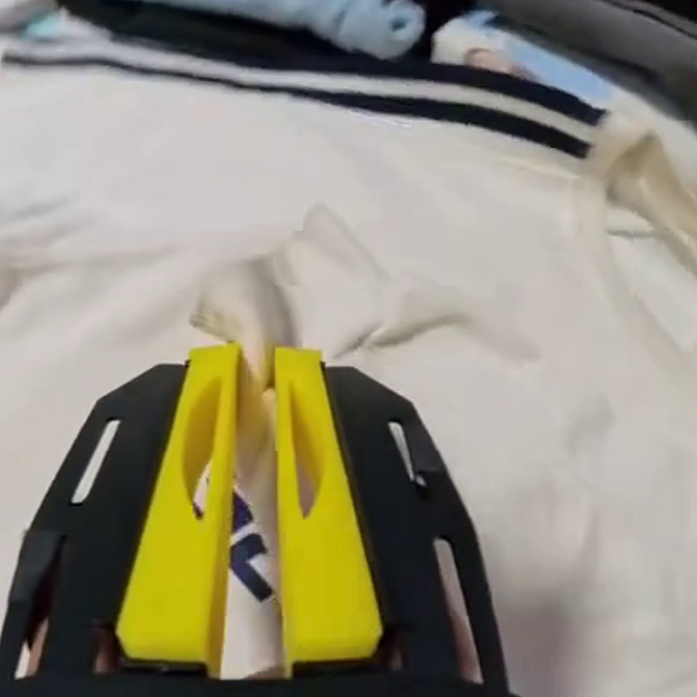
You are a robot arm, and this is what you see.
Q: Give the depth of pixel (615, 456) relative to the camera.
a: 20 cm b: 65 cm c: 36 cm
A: a
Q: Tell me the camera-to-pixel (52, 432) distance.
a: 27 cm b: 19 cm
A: b
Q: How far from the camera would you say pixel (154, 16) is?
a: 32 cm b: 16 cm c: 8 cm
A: a
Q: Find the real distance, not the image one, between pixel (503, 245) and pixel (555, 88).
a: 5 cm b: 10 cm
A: b
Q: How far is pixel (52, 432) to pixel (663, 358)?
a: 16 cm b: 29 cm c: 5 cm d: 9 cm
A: b
